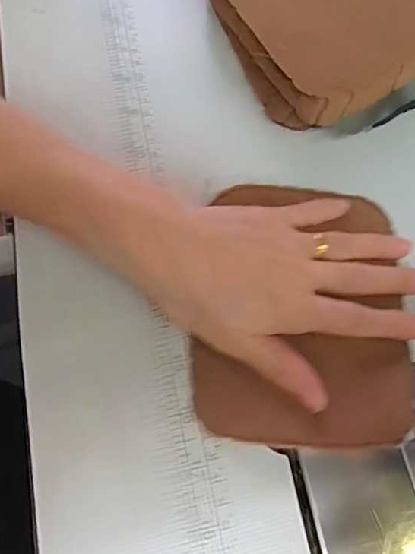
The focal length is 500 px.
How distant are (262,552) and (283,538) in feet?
0.038

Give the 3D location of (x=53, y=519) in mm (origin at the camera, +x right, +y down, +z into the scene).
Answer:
(-69, 109, 240)

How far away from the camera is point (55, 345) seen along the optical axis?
26.4cm

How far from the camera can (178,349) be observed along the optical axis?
0.872ft

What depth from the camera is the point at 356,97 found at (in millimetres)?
291

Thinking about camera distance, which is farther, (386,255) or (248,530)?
(386,255)

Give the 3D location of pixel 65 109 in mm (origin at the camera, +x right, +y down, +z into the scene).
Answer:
(-86, -102, 300)

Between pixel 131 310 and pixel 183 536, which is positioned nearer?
pixel 183 536

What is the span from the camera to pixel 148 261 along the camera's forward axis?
0.238 meters

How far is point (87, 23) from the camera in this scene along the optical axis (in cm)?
32.9

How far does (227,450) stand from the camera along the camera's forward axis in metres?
0.254

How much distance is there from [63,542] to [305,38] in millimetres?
288

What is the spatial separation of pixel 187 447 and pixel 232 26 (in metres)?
0.249

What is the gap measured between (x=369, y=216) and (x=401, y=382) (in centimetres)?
9.4

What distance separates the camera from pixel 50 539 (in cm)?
23.7

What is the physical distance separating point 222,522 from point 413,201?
0.693 ft

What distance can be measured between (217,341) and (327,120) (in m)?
0.150

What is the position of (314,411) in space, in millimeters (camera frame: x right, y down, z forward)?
(52, 65, 252)

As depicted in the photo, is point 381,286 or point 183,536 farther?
point 381,286

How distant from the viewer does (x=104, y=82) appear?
310mm

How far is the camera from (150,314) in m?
0.271
